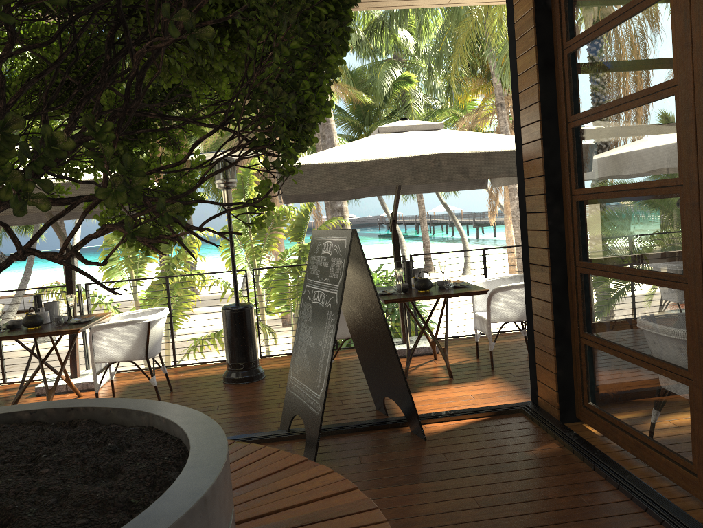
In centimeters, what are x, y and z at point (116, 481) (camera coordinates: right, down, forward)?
(-63, 61, 163)

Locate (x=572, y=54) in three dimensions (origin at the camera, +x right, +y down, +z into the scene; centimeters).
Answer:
(134, -120, 369)

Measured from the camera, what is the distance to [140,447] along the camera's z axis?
1892mm

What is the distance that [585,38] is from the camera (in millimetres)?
3506

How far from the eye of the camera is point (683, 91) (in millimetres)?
2687

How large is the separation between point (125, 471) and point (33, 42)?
1.76m

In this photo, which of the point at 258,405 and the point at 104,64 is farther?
the point at 258,405

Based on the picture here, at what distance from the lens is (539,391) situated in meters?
4.27

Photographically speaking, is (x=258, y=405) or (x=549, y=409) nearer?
(x=549, y=409)

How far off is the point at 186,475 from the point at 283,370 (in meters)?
4.54

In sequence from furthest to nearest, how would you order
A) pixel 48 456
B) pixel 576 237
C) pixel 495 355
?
pixel 495 355, pixel 576 237, pixel 48 456

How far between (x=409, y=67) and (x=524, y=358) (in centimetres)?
3000

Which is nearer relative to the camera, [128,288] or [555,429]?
[555,429]

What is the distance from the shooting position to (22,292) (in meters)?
27.7

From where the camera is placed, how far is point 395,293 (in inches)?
216

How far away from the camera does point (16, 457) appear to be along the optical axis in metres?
1.79

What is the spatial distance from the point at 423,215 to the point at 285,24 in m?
34.3

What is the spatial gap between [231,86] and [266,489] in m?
1.48

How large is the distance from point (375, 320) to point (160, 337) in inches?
92.1

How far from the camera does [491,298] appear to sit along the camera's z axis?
5403 millimetres

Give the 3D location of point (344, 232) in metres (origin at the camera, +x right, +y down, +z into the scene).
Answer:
(-0.05, -0.12, 3.80)

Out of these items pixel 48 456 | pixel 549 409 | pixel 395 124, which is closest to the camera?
pixel 48 456

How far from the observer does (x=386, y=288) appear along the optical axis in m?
5.90
